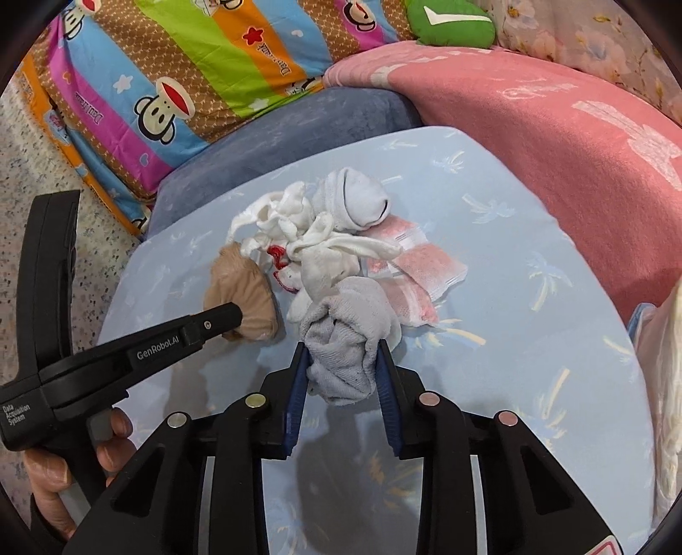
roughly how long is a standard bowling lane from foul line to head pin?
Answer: 60 feet, about 18.3 m
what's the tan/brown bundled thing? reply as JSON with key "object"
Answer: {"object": "rolled-up sock"}
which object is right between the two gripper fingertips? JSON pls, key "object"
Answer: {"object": "balled-up grey sock"}
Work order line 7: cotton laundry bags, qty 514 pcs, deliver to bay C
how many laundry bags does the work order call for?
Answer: 514 pcs
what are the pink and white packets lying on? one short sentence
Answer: The packets are lying on the light blue surface with the palm tree print.
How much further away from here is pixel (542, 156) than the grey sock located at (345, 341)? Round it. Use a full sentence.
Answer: The camera's distance to pixel (542, 156) is greater than its distance to the grey sock located at (345, 341) by 14 cm.
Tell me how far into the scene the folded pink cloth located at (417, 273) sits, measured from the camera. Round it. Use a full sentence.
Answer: The camera's distance to the folded pink cloth located at (417, 273) comes out to 17 cm.
